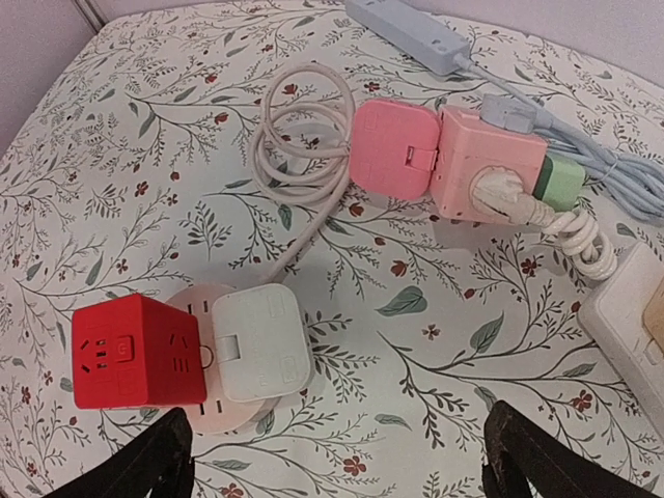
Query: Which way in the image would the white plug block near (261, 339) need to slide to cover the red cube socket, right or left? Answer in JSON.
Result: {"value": "left"}
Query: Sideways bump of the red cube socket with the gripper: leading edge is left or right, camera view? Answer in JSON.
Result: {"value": "left"}
